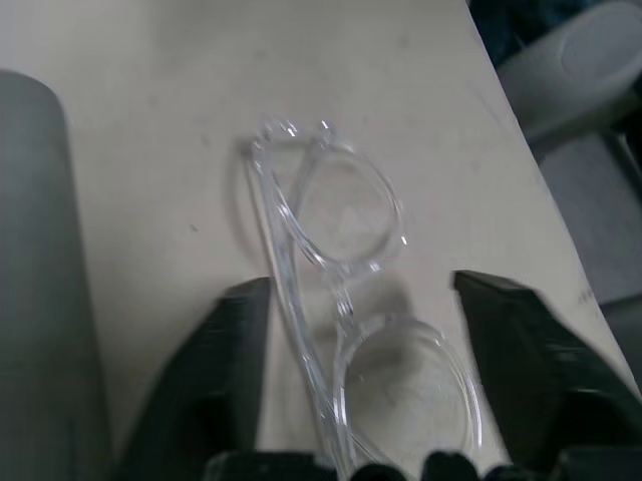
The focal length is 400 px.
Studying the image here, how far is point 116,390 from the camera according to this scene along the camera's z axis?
0.350 feet

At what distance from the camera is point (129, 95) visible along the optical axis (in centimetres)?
13.3

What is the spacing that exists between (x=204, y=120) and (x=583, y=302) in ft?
0.44

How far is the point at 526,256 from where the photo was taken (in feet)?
0.41

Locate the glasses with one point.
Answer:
(345,300)

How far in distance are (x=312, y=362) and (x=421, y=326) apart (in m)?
0.03

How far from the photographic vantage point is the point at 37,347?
9.2 centimetres

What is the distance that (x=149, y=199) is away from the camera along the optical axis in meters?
0.12

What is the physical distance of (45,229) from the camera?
0.10 meters

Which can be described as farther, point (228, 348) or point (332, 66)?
point (332, 66)

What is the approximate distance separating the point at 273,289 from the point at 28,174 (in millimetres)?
73

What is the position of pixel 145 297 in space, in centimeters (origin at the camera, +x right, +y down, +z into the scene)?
(-5.1, 1.5, 11.5)

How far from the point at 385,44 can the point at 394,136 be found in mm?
38

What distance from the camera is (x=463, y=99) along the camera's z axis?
0.14 meters

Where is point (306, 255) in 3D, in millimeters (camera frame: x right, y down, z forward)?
(-5, 3, 122)

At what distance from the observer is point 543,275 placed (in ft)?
0.41

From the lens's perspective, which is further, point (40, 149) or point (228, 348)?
point (40, 149)

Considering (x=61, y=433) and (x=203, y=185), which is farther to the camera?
(x=203, y=185)
